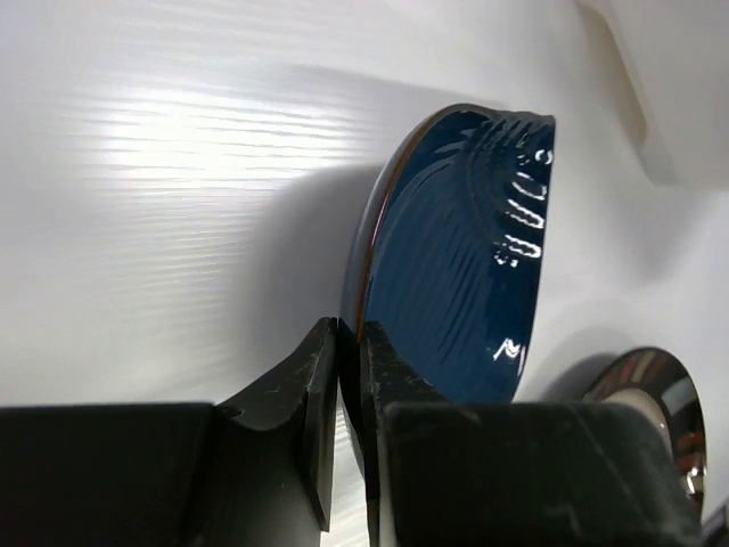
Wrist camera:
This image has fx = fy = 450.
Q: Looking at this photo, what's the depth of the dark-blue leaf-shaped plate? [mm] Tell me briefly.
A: Somewhere near 199 millimeters.
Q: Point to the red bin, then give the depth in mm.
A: I can't tell, because I don't see any red bin.
